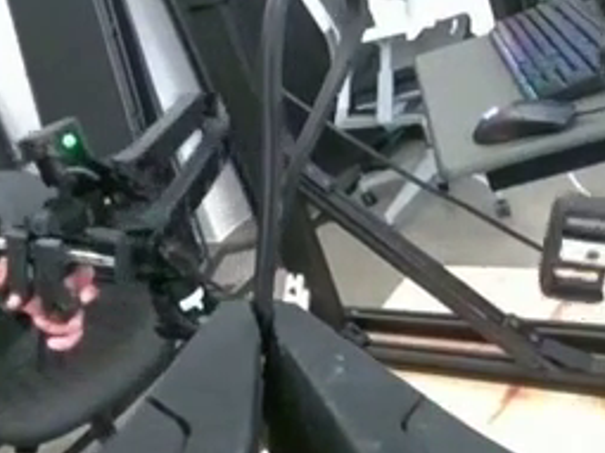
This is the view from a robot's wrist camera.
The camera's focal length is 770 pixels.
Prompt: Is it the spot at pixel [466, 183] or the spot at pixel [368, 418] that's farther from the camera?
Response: The spot at pixel [466, 183]

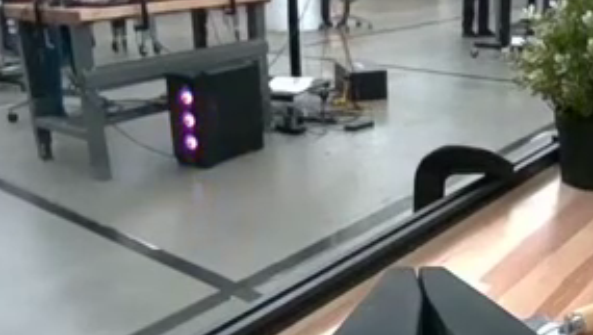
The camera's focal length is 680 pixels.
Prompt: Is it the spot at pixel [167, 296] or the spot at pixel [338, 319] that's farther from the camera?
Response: The spot at pixel [167, 296]

